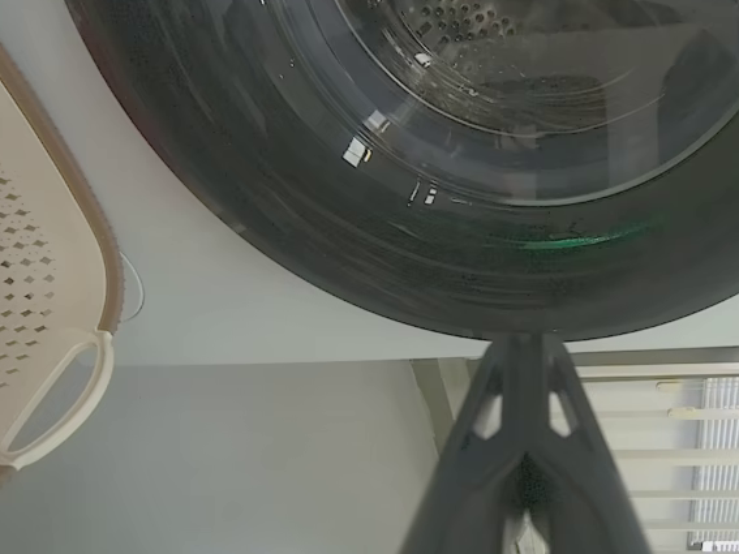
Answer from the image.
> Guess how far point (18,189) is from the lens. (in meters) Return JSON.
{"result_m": 0.504}
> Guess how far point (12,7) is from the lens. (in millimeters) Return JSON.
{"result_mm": 437}
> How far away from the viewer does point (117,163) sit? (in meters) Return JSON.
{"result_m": 0.490}
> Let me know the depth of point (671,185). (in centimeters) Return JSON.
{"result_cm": 36.6}
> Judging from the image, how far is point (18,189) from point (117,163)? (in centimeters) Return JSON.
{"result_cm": 7.2}
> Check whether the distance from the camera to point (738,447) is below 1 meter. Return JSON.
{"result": false}
